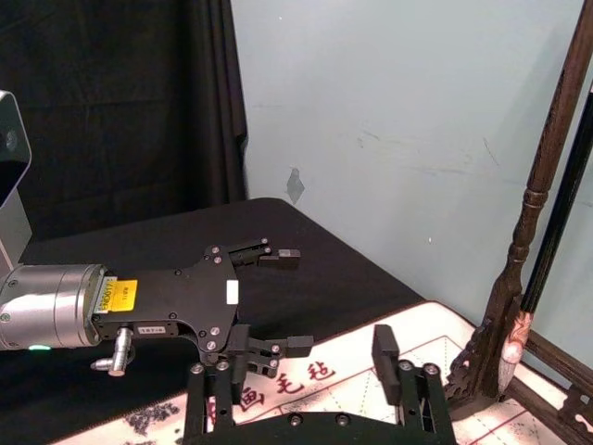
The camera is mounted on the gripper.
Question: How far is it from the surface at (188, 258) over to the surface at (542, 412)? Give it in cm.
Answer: 45.3 cm

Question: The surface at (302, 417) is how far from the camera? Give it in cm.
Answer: 10.3 cm

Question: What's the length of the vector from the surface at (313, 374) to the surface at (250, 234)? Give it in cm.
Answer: 31.0 cm

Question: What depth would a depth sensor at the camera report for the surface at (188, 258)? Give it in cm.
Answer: 55.0 cm

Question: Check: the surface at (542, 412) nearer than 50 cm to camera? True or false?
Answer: True

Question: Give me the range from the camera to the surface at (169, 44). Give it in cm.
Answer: 79.2 cm

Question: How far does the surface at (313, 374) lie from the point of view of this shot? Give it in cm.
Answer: 35.1 cm

